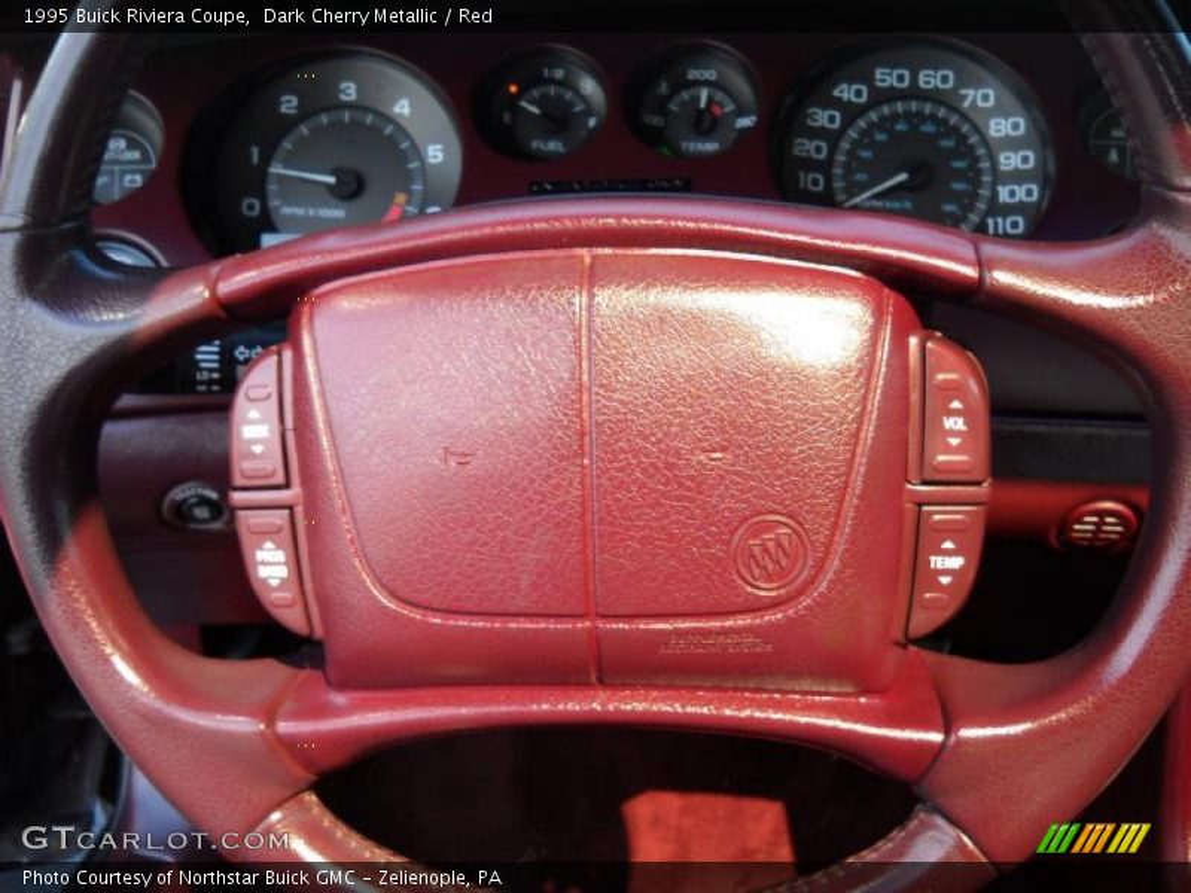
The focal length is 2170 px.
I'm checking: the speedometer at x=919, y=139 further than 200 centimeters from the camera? no
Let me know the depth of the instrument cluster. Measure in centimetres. 105.1
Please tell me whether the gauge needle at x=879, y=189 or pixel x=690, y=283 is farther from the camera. gauge needle at x=879, y=189
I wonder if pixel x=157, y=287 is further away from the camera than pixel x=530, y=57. no
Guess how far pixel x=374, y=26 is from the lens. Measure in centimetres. 105.0
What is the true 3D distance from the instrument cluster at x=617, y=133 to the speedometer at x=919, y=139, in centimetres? 14.8
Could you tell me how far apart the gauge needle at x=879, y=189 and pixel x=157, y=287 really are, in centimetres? 40.8
